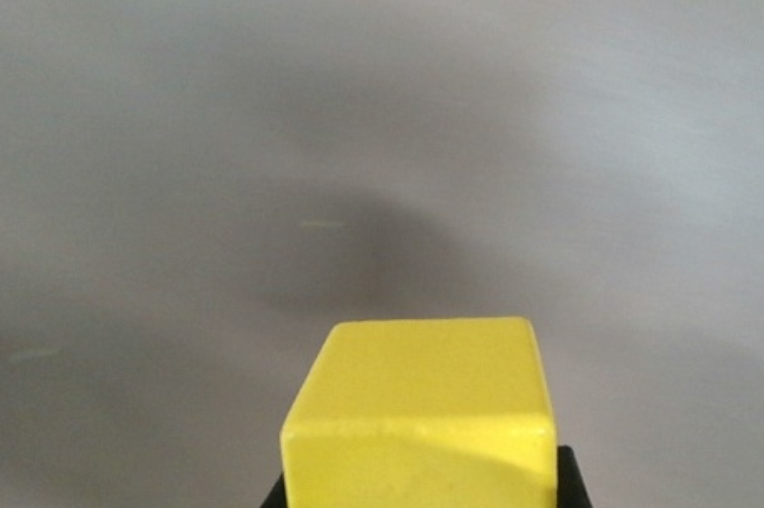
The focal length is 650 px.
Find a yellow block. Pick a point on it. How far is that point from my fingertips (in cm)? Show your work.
Where the fingertips would meet: pixel (434, 477), depth ~ 16.4 cm
Yellow block: pixel (418, 431), depth ~ 11.3 cm
Forward = object depth - fingertip depth = 11.3 - 16.4 = -5.1 cm
Right of the fingertips ~ 0.1 cm
Down from the fingertips ~ -2.6 cm
Straight-line distance = sqrt(forward**2 + right**2 + down**2) = sqrt((-5.1)**2 + 0.1**2 + (-2.6)**2) = 5.7 cm
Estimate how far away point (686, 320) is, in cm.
27.3
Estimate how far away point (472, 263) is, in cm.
27.6
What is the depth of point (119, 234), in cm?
28.6
